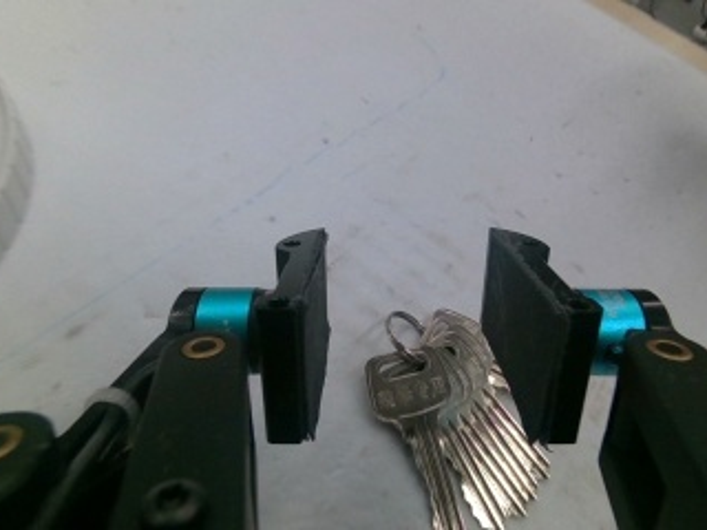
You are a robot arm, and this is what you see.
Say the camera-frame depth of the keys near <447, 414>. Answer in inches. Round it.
6 in.
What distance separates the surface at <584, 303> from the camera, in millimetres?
75 mm.
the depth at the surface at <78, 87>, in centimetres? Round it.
18 cm.
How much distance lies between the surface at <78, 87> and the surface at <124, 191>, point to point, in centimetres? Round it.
6 cm.
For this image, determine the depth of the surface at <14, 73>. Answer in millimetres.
180 mm.
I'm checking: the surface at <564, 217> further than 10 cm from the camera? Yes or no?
Yes.
